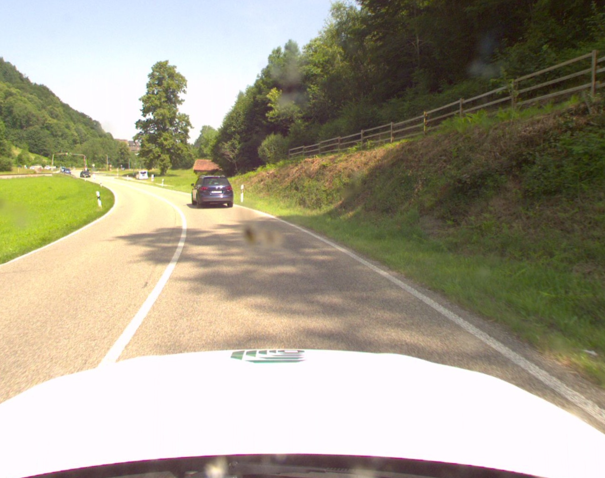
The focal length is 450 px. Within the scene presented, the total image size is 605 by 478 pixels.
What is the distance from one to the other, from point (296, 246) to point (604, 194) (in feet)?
17.9

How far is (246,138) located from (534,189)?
150ft

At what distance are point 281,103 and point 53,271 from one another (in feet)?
132

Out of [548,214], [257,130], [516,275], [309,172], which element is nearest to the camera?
[516,275]

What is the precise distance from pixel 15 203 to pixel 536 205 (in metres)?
39.1

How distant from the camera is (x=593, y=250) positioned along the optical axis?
659 centimetres

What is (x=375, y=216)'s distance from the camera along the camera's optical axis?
1458 centimetres

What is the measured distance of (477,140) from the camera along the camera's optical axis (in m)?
13.0

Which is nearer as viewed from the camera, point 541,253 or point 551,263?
point 551,263

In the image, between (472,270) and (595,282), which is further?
(472,270)

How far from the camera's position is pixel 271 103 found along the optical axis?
45.8m

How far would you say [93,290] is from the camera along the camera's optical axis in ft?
20.5

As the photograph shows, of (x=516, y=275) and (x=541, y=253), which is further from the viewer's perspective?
(x=541, y=253)

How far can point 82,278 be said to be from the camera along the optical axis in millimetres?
7136

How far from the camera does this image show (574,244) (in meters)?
7.03

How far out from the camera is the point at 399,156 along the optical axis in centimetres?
1701

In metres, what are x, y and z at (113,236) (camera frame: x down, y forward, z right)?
(-0.07, 12.18, -5.24)

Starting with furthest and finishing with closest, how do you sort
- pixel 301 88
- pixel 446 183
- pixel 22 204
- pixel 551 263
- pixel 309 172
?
pixel 301 88 → pixel 22 204 → pixel 309 172 → pixel 446 183 → pixel 551 263

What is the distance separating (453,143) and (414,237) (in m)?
5.02

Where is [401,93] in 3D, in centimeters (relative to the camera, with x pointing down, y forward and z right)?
(-1006, 3130, 677)

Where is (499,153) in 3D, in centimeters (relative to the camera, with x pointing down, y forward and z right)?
(-202, 1091, 454)

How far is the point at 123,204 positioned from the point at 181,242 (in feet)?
58.0

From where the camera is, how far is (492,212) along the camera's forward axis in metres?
9.66
